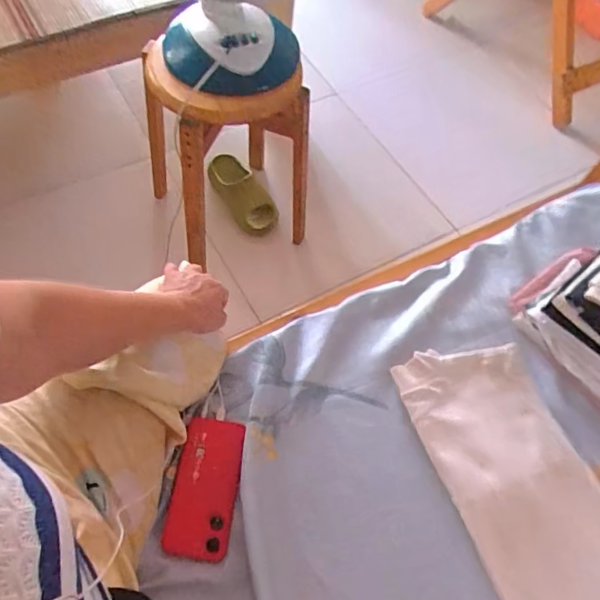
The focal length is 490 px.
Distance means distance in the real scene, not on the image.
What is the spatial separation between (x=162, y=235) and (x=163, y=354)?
2.996ft

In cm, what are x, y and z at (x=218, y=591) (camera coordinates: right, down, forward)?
(-9.5, 34.2, 56.1)

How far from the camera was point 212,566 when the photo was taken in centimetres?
57.3

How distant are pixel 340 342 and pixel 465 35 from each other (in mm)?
2016

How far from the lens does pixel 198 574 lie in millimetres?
567

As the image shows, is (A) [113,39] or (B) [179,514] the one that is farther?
(A) [113,39]

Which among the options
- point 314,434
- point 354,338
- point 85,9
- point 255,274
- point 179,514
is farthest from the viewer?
point 255,274

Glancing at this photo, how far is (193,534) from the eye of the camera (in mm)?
584

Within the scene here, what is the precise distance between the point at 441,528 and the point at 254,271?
1315 millimetres

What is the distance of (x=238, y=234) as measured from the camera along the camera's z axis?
69.82 inches

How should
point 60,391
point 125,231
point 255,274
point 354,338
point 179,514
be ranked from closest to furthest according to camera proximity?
point 60,391, point 179,514, point 354,338, point 125,231, point 255,274

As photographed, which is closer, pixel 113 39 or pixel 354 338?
pixel 354 338

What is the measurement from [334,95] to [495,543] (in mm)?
1460

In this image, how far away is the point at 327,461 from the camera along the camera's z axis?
655 mm

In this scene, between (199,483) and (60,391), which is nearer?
(60,391)

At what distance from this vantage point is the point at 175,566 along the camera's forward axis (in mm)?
568

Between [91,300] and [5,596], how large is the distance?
0.263 metres

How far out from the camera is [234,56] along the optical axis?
35.11 inches

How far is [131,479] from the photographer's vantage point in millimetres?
547

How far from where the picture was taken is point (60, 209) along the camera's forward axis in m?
1.379

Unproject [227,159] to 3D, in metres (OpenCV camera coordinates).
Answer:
(-0.205, -0.391, 1.392)

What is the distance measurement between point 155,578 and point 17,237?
3.702 ft

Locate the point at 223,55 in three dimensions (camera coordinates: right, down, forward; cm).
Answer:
(-13.9, -44.1, 90.9)
